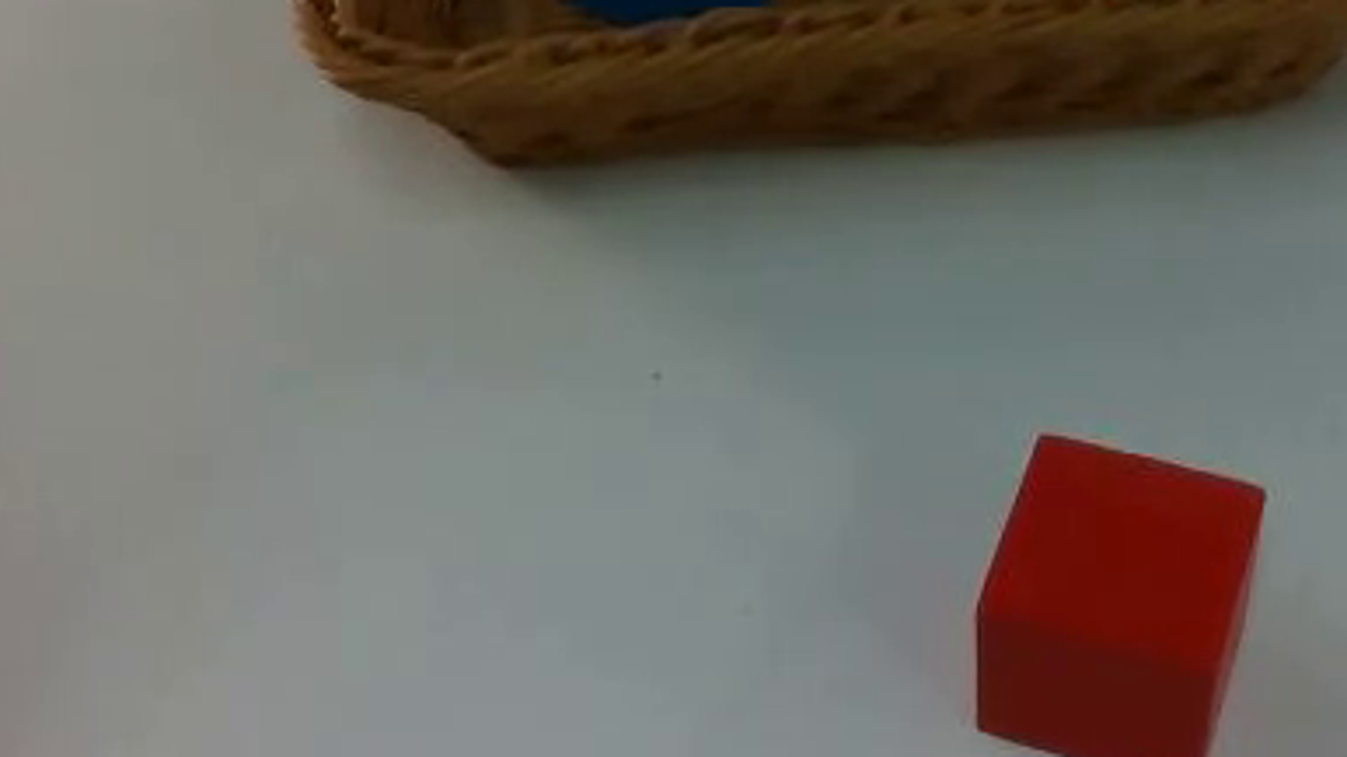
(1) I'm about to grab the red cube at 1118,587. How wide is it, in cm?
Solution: Maybe 5.0 centimetres.
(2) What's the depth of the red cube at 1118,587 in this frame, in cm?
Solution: 41.8 centimetres, roughly.
